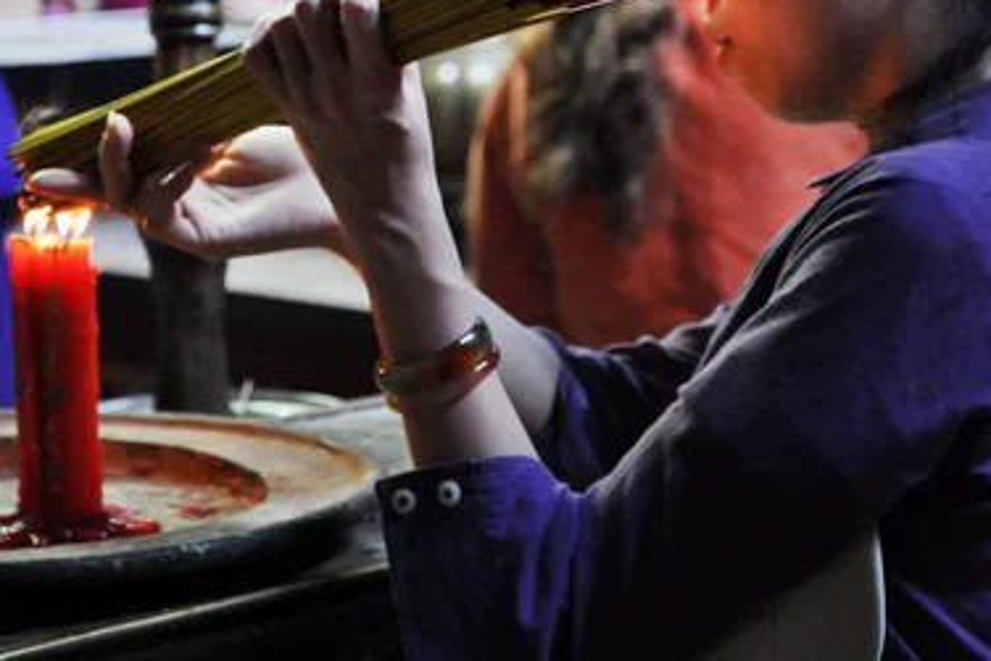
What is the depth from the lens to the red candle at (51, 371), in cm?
207.0
